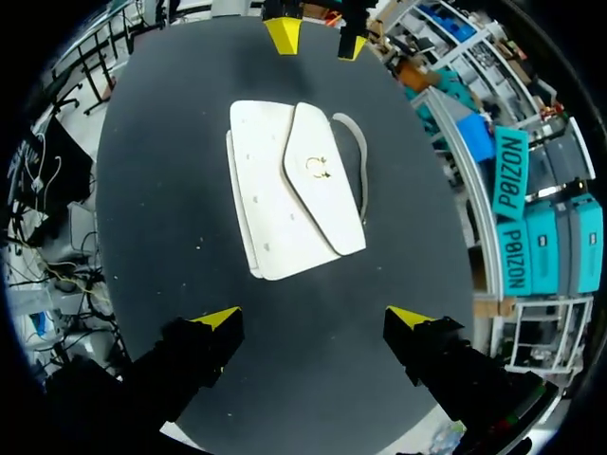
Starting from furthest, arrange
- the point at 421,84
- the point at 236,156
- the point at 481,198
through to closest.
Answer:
1. the point at 421,84
2. the point at 481,198
3. the point at 236,156

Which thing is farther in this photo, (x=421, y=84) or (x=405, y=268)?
(x=421, y=84)

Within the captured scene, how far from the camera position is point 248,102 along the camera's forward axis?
0.186 m

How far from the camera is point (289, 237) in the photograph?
0.611 feet

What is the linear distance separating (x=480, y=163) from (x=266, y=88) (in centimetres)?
83.9

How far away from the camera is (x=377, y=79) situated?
15.37 inches

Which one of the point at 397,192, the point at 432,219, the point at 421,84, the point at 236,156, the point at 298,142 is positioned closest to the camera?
the point at 236,156

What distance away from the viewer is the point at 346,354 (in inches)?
9.78

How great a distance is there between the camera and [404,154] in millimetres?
359

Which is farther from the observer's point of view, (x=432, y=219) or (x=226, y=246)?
(x=432, y=219)

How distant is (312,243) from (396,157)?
0.891 feet

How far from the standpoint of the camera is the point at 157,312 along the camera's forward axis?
16.7 cm

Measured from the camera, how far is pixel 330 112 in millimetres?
301

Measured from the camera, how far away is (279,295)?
22.8 centimetres

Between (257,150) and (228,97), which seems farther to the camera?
(228,97)

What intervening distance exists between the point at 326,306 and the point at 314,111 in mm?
255

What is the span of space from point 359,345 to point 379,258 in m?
0.135

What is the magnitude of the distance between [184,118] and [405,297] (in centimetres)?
44.5

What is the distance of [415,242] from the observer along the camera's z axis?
0.330 meters

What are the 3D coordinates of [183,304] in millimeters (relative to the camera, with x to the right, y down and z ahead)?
(-149, 78, 183)

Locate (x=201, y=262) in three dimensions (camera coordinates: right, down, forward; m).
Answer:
(-0.127, 0.030, 0.199)

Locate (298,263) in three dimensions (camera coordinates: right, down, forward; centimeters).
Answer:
(-1.5, 2.5, 18.5)

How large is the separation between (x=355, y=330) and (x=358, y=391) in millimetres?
120
